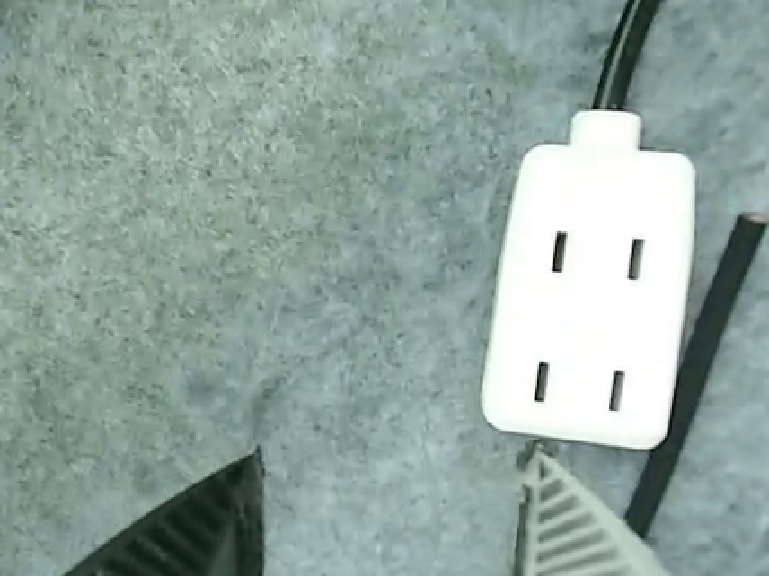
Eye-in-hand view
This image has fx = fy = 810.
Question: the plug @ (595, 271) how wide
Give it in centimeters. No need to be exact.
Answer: about 3 centimeters

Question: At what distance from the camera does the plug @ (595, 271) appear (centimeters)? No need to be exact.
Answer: about 13 centimeters

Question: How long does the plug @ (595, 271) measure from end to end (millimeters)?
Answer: about 56 millimeters

